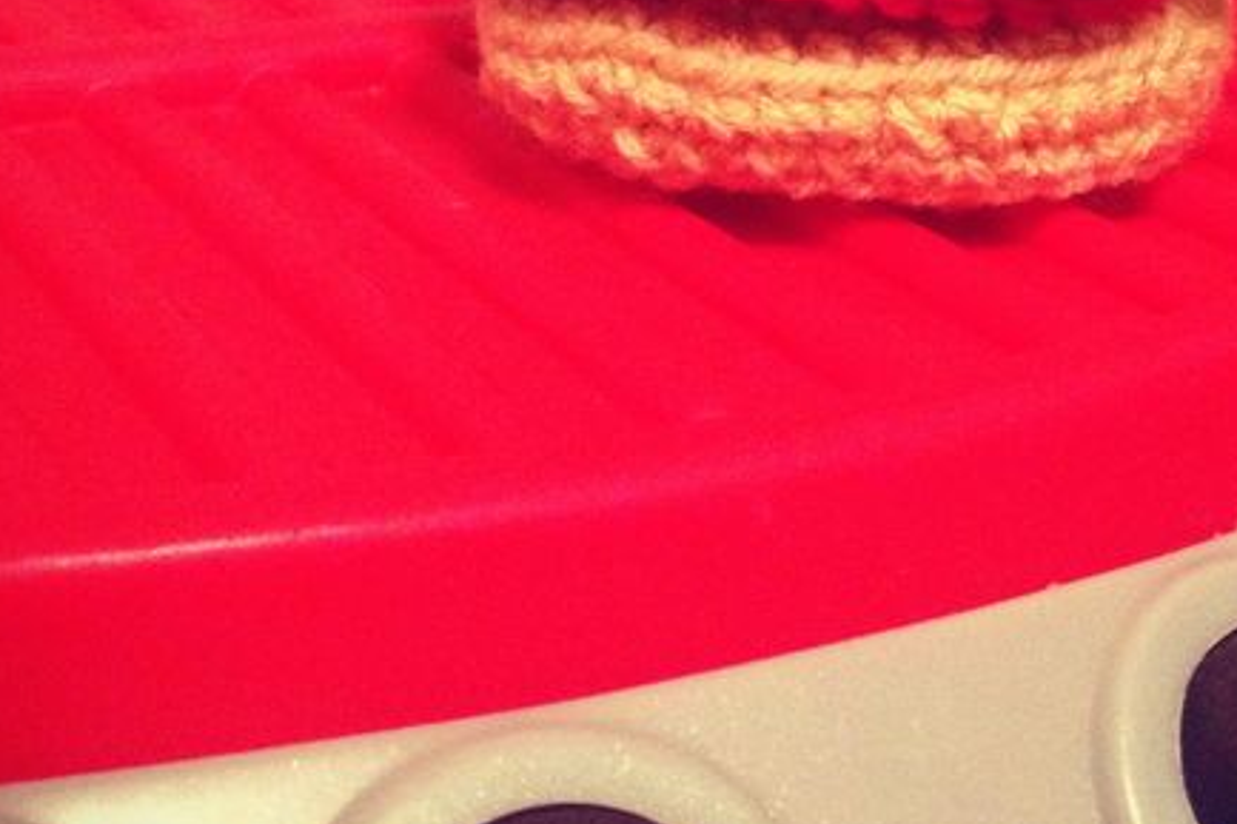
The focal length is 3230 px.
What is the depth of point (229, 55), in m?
0.379
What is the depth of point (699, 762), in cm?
27.4
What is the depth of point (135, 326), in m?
0.305
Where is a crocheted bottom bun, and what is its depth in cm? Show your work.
Position in the image: (847, 95)
Edge pixels: (483, 78), (1212, 112)
Apparent size = √((1212 - 483)² + (112 - 78)²) = 730 px
True size ≈ 7.5 cm
Depth = focal length × true size / apparent size = 3230 × 7.5 / 730 = 33.2 cm
